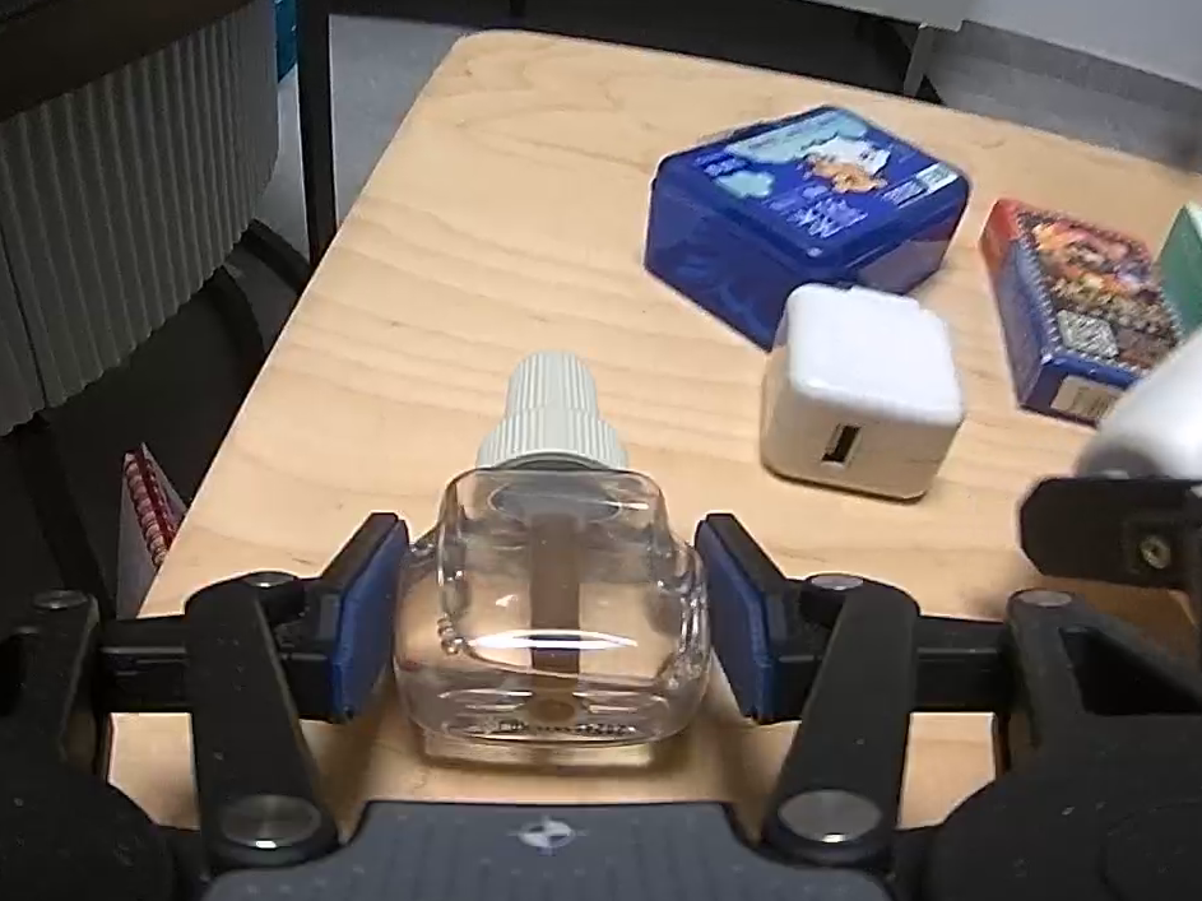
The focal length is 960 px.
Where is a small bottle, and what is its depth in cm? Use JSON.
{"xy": [553, 603], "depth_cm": 12.9}
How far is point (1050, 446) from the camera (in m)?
0.228
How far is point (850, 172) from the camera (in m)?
0.263
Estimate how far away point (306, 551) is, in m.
0.182
